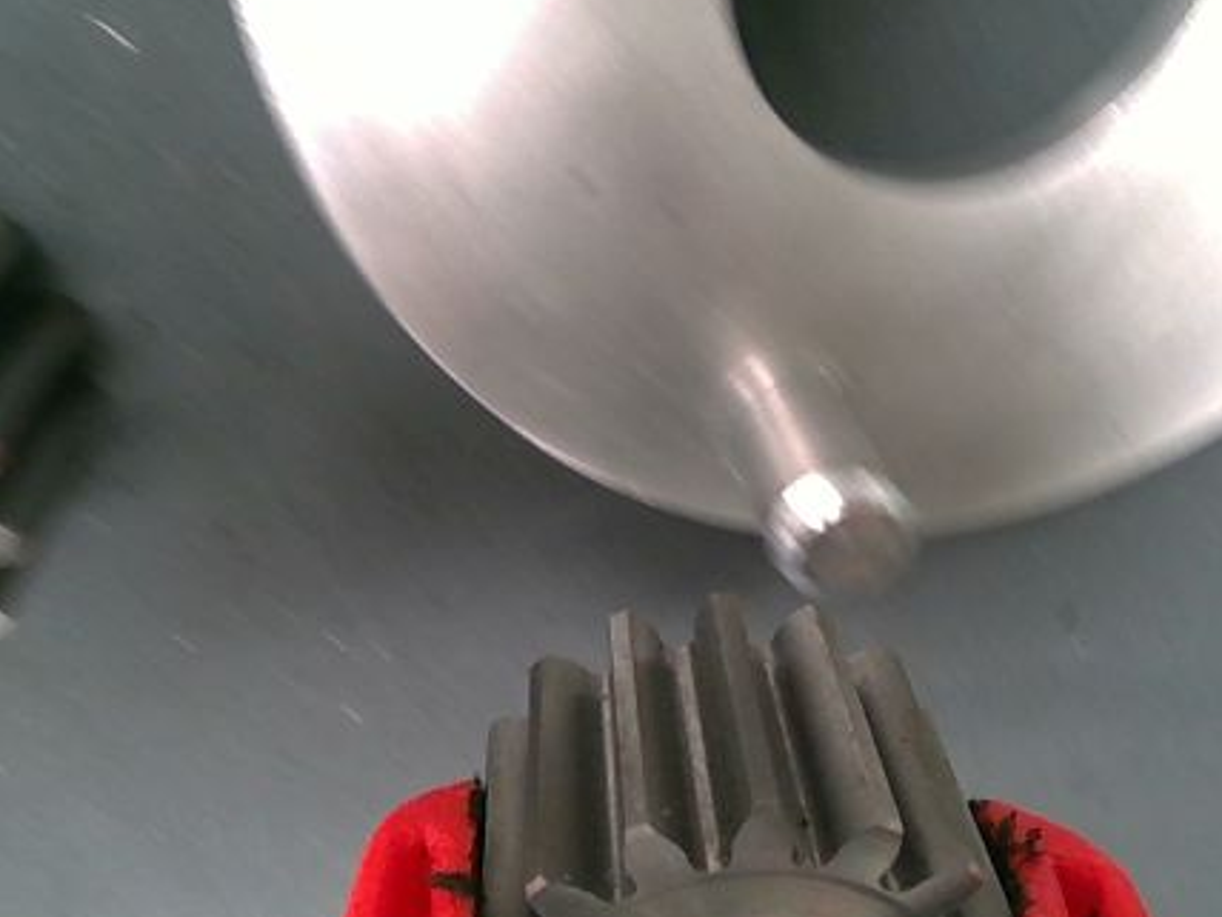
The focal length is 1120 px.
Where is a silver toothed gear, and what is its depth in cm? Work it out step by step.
Position in the image: (740, 884)
Opposite edges: (485, 905), (977, 837)
Apparent span = √((977 − 485)² + (905 − 837)²) = 497 px
Physical span ≈ 3.6 cm
Distance from the camera = focal length × physical span / apparent span = 1120 × 3.6 / 497 = 8.1 cm
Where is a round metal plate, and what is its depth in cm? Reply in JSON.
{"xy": [549, 161], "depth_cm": 11.1}
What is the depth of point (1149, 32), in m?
0.12
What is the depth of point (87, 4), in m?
0.10
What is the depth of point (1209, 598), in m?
0.17
